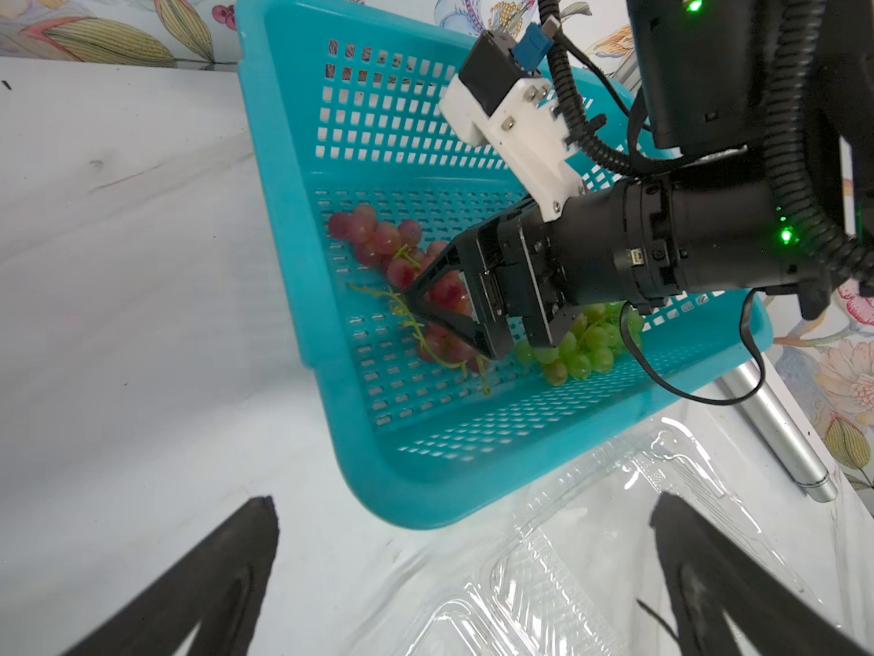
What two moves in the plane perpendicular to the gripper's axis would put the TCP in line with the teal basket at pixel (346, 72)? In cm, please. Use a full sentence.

To center the teal basket at pixel (346, 72) on the tool axis, the gripper moves 7.6 cm left and 9.7 cm up.

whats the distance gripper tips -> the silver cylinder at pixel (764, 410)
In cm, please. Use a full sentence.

The separation between the fingertips and the silver cylinder at pixel (764, 410) measures 43.9 cm.

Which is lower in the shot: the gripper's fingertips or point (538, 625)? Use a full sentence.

Point (538, 625) is lower in the shot.

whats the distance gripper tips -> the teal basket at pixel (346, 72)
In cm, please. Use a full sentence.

The separation between the fingertips and the teal basket at pixel (346, 72) measures 25.1 cm.

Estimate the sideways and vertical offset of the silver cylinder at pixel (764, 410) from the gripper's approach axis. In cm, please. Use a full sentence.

To center the silver cylinder at pixel (764, 410) on the tool axis, the gripper moves 30.7 cm right and 19.0 cm down.

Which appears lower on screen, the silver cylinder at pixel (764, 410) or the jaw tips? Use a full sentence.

In the 2D image, the jaw tips appear lower than the silver cylinder at pixel (764, 410).

